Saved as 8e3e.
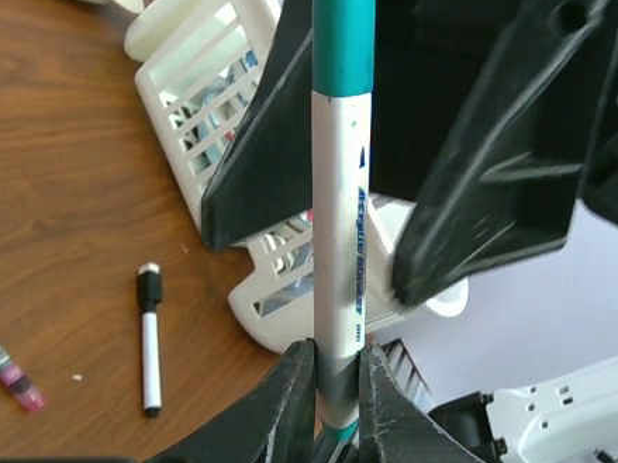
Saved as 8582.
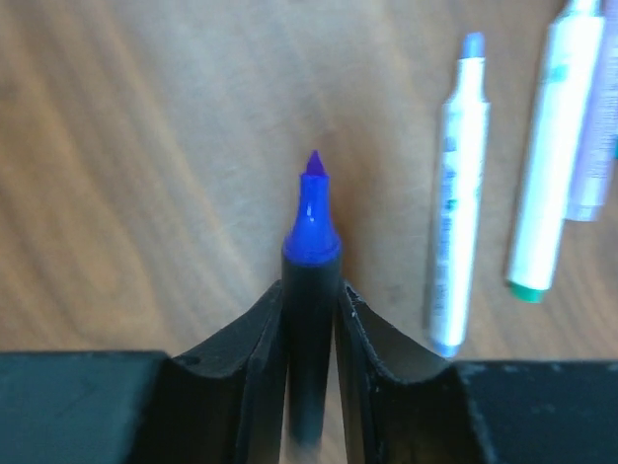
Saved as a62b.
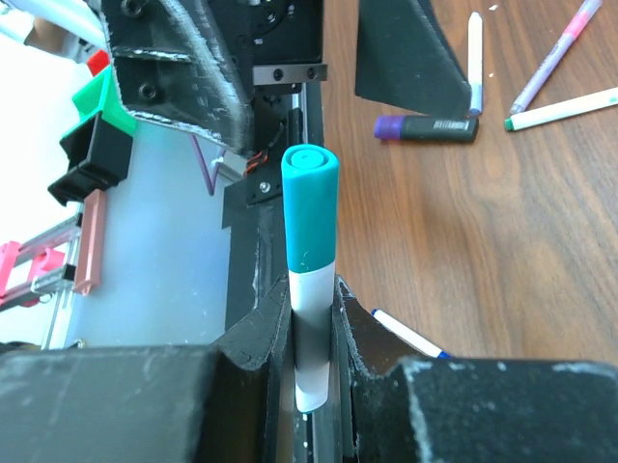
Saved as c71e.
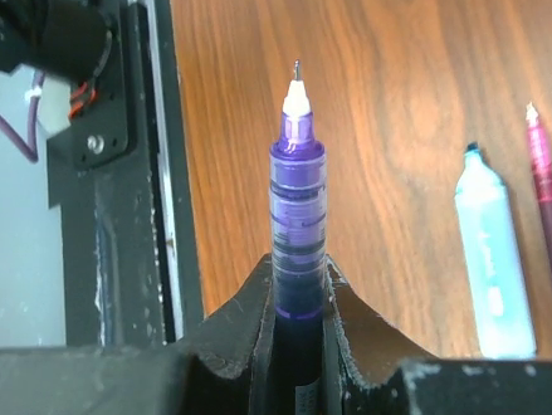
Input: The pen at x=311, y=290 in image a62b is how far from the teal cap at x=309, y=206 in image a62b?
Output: about 1.2 inches
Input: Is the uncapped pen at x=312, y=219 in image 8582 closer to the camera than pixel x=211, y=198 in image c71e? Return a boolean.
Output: true
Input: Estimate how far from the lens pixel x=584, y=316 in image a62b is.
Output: about 10.4 inches
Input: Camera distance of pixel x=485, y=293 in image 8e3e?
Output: about 28.9 inches
